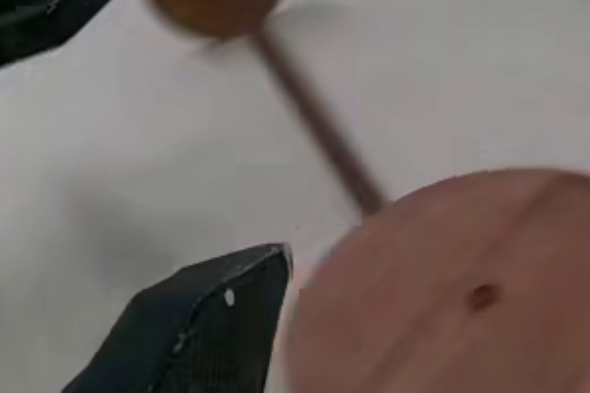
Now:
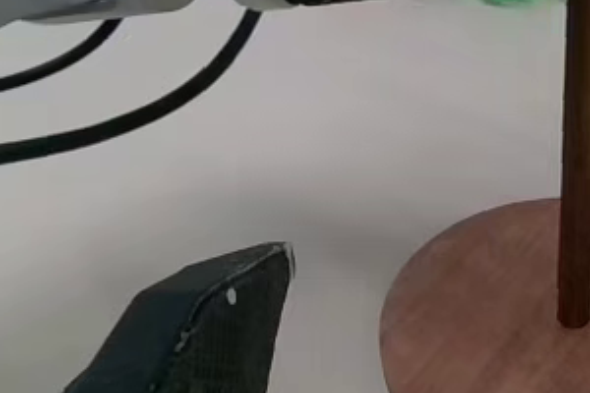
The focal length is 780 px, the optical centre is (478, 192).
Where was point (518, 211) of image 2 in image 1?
[452, 186]
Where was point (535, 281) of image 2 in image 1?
[454, 261]
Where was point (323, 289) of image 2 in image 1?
hidden
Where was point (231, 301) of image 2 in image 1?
on the gripper
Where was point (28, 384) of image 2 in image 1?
out of view
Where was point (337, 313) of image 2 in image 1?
hidden
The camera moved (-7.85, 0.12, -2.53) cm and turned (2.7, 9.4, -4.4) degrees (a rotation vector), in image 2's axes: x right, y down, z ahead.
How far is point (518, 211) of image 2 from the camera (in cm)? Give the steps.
Same point in image 1: (452, 186)
Lens distortion: small
Without the rotation = (452, 186) rotated by (-2.7, -9.4, 4.4) degrees = (321, 216)
Parallax in x = 321 − 518 = -197 px
Pixels from centre = 321 − 478 = -157 px
Depth = (focal length × move right − pixels from centre × move ahead) / parallax = (780 × (-7.85) − (-157) × (-2.53)) / (-197) = (-6123 − 397.21) / (-197) = -6520.21 / (-197) = 33.1 cm
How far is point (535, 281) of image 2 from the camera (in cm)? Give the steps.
Same point in image 1: (454, 261)
Lens distortion: small
Without the rotation = (454, 261) rotated by (-2.7, -9.4, 4.4) degrees = (317, 293)
Parallax in x = 317 − 535 = -218 px
Pixels from centre = 317 − 478 = -161 px
Depth = (focal length × move right − pixels from centre × move ahead) / parallax = (780 × (-7.85) − (-161) × (-2.53)) / (-218) = (-6123 − 407.33) / (-218) = -6530.33 / (-218) = 30.0 cm
